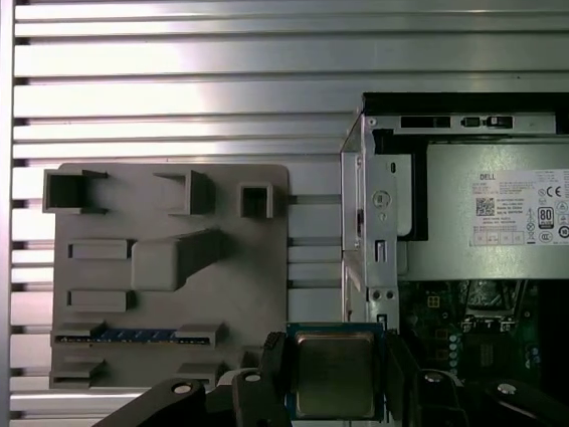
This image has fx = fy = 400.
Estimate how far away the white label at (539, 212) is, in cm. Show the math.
Real size ≈ 4.2 cm
Edges: (539, 169), (540, 244)
Size in the image = √((540 - 539)² + (244 - 169)²) = 75 px
Distance from the camera = focal length × real size / size in the image = 400 × 4.2 / 75 = 22.4 cm
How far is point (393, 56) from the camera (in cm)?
38.4
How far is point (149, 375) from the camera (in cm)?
36.5
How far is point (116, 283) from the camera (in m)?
0.37
